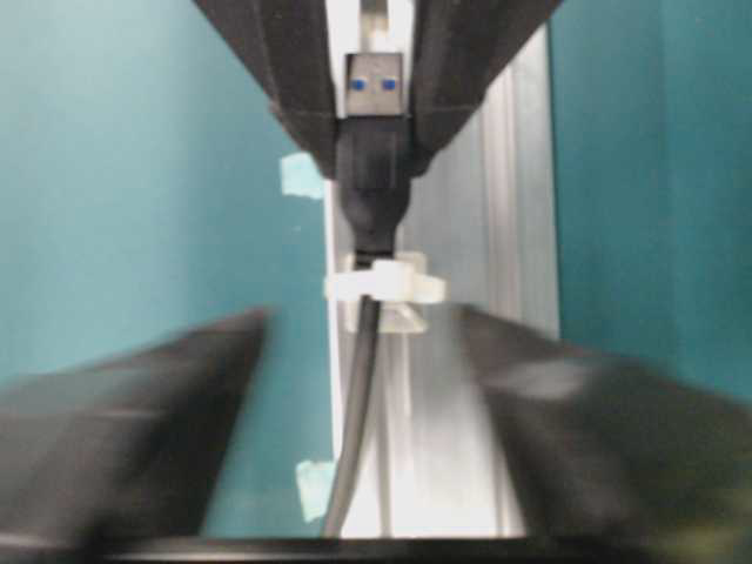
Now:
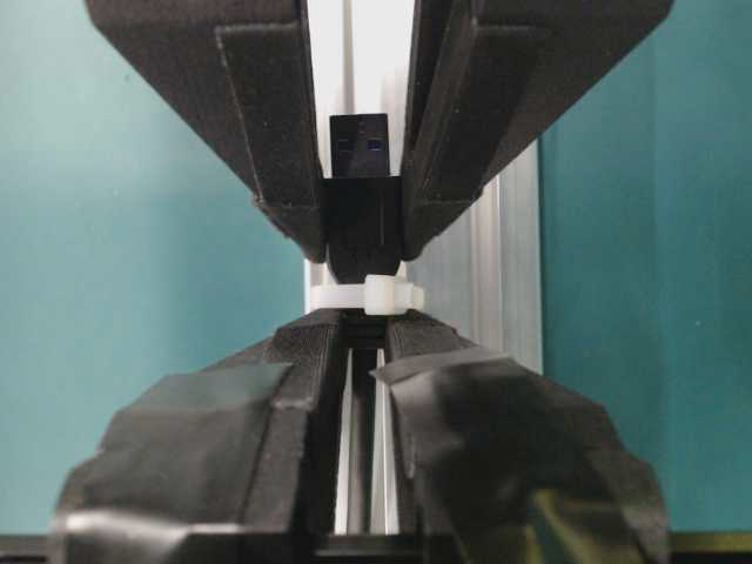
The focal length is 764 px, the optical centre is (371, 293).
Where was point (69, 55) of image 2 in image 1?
out of view
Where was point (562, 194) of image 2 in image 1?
out of view
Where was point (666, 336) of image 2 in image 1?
[667, 26]
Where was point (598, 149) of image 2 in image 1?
out of view
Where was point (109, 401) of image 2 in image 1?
[129, 88]
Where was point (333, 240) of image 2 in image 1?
moved
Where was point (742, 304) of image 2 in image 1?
out of view
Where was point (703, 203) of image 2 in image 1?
out of view
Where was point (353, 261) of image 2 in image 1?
moved
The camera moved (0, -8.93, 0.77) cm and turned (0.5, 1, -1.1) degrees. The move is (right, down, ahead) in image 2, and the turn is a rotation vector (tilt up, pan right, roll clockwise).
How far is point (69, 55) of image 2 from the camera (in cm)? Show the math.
In image 1: out of view, so can't triangulate
Estimated depth ~ 21.4 cm
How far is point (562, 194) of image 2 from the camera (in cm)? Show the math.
In image 1: out of view, so can't triangulate
Estimated depth ~ 22.2 cm
